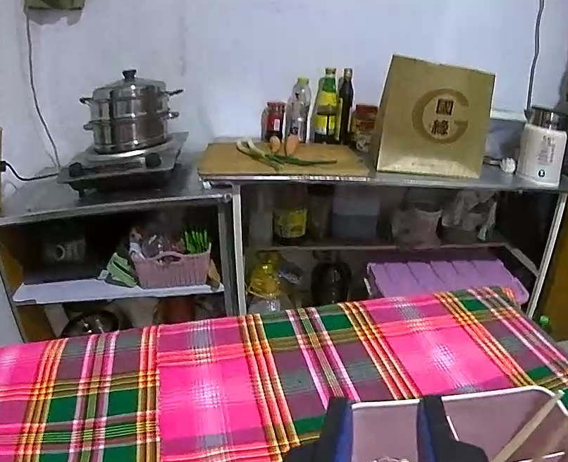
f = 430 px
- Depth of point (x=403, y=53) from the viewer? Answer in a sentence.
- The depth of point (x=403, y=53) is 140.8cm.
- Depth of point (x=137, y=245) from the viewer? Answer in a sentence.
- The depth of point (x=137, y=245) is 116.1cm.
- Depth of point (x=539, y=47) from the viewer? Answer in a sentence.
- The depth of point (x=539, y=47) is 139.6cm.
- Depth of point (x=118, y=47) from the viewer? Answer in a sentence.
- The depth of point (x=118, y=47) is 132.2cm.
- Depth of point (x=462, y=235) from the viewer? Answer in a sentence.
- The depth of point (x=462, y=235) is 151.4cm.
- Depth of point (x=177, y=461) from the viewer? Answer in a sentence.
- The depth of point (x=177, y=461) is 35.0cm.
